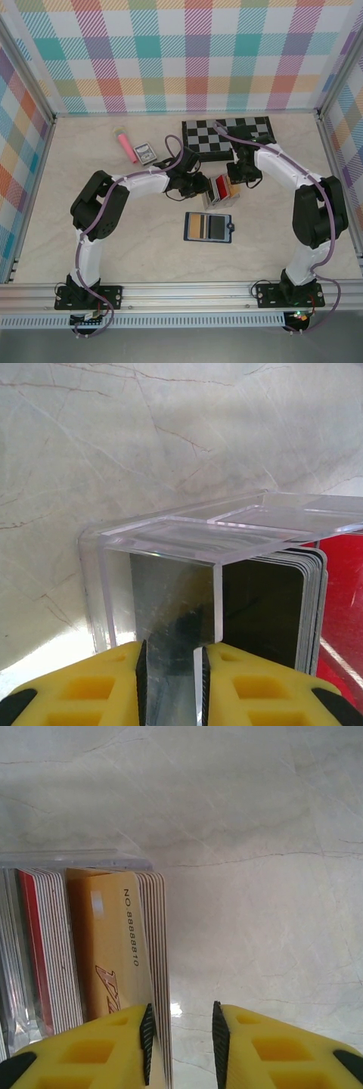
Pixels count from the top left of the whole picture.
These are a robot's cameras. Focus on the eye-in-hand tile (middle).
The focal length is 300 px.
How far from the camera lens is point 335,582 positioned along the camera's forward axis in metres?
0.100

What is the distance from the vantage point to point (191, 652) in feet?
0.283

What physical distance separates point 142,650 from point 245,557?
38 mm

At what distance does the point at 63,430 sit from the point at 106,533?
0.034 meters

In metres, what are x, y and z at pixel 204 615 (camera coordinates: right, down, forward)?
(0.006, 0.019, 0.081)

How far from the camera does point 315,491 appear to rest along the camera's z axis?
0.581 ft

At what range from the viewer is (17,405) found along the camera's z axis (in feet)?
0.251

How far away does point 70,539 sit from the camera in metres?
0.093

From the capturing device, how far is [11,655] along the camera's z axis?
90 millimetres

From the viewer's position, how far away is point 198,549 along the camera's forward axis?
0.280 feet

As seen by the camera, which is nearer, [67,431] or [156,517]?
[67,431]

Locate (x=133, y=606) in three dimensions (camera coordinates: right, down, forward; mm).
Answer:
(-16, 20, 98)

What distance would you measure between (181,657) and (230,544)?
3.7cm

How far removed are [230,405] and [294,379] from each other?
0.046 meters

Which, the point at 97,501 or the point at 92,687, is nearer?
the point at 92,687

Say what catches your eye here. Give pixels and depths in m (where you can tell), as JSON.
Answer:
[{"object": "clear partition", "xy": [217, 598]}, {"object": "red card", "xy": [360, 612], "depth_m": 0.101}]

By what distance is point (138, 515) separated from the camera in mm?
107

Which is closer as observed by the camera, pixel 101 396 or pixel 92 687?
pixel 92 687
